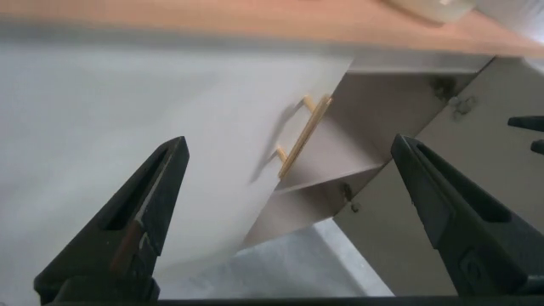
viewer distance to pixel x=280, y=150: 14.0 inches.
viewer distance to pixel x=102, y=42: 5.8 inches.
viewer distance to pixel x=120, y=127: 7.9 inches.
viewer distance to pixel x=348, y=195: 33.1 inches.
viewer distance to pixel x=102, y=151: 8.3 inches.
